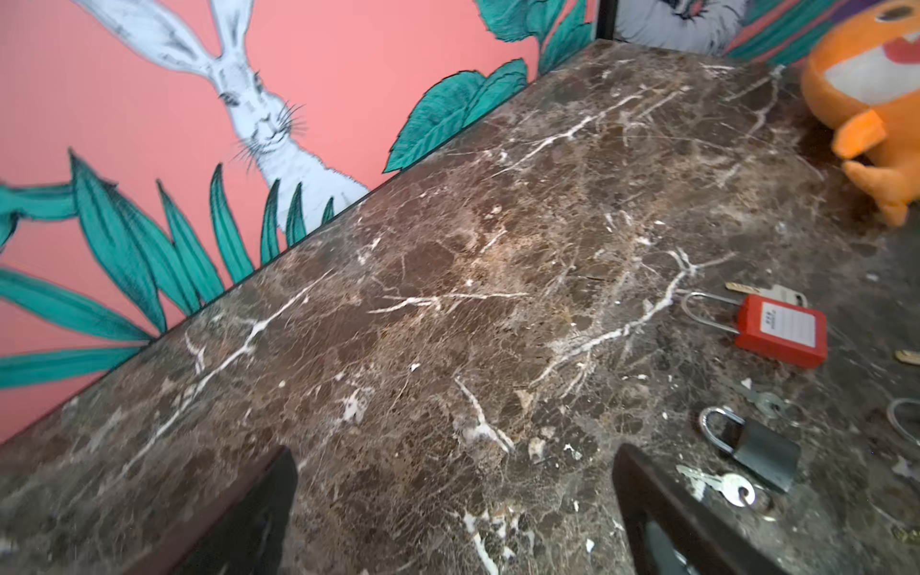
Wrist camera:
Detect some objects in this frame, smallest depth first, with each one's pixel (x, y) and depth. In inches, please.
black padlock: [772, 456]; 8.0 in
silver key: [730, 485]; 8.1 in
silver key: [770, 405]; 9.0 in
red padlock: [781, 331]; 9.3 in
silver key: [777, 292]; 10.7 in

